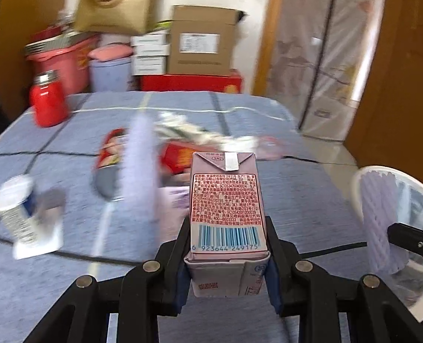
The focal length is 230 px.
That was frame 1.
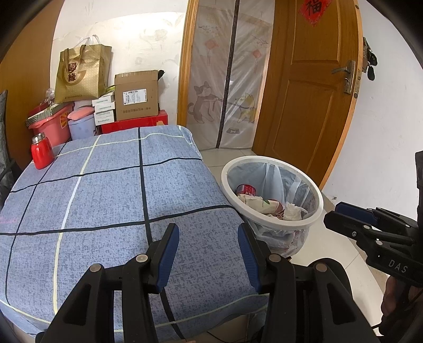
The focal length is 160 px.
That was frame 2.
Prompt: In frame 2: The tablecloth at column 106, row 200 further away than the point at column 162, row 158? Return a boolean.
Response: False

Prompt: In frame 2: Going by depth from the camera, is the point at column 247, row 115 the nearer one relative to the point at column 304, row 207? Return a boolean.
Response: False

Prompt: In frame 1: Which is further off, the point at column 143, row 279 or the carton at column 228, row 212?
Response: The carton at column 228, row 212

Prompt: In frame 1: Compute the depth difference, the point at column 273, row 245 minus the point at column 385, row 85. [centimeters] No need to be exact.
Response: -89 centimetres

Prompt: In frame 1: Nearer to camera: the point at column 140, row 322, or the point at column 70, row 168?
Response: The point at column 140, row 322

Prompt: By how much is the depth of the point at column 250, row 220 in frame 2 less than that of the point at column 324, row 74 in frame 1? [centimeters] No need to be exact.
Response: 95 centimetres

